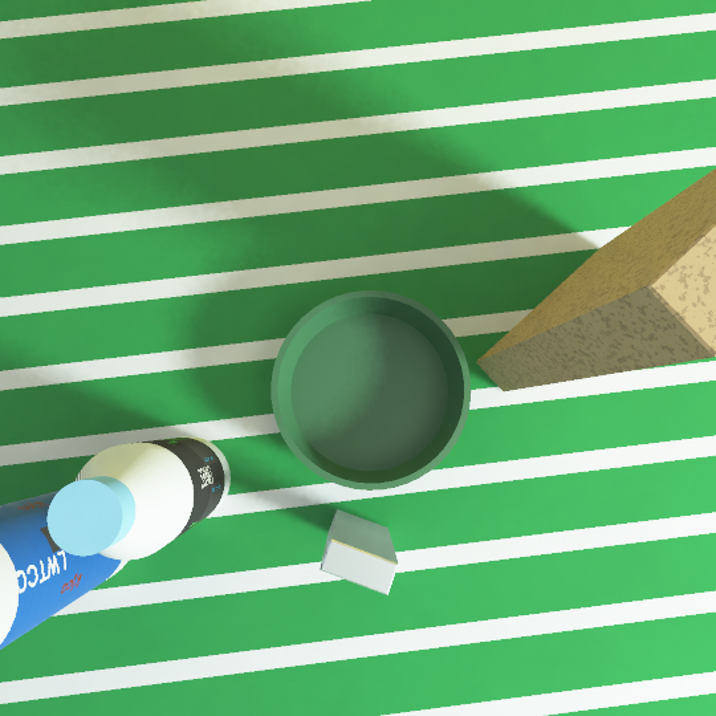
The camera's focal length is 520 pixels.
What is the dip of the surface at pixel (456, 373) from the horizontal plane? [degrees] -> 84
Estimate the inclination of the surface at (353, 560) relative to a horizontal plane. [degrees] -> 0
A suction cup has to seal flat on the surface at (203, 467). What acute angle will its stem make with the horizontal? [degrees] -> 0
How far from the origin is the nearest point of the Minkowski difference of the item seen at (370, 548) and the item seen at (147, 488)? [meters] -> 0.070
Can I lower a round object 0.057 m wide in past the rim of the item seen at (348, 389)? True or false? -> True
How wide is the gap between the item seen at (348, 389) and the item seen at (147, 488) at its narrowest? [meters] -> 0.045
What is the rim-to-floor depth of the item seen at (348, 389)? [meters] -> 0.034
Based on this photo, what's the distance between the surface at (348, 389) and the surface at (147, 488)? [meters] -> 0.143
